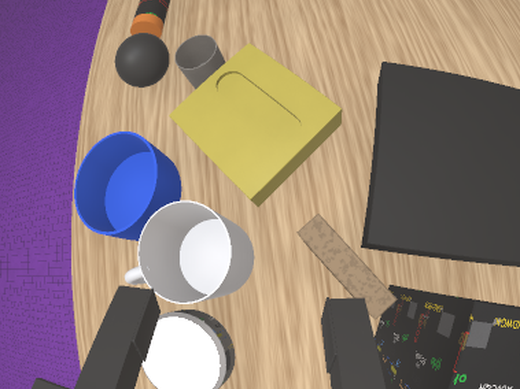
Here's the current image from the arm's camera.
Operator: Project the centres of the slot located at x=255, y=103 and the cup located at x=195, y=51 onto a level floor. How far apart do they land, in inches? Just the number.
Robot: 4
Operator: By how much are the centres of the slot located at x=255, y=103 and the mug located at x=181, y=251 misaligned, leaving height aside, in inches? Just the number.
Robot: 6
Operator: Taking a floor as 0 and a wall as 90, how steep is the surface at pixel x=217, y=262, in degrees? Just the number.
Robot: 0
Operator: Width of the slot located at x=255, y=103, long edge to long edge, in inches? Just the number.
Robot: 1
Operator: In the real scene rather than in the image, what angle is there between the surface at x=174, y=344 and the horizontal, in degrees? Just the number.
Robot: 0
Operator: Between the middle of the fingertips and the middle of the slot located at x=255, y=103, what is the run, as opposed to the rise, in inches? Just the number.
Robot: 7
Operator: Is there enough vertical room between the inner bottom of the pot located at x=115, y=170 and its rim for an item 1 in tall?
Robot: yes
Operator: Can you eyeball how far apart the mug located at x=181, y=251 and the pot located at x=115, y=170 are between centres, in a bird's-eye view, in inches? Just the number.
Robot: 4
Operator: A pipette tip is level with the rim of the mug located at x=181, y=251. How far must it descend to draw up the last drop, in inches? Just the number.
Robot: 3
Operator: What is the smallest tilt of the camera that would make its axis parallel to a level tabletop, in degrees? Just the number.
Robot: 72
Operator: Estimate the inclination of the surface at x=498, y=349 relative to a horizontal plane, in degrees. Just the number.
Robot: 0
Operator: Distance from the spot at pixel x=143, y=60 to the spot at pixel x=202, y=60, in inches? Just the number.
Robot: 3
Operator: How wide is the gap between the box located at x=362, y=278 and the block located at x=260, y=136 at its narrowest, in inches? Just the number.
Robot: 2
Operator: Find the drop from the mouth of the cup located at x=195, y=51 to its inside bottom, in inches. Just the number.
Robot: 2
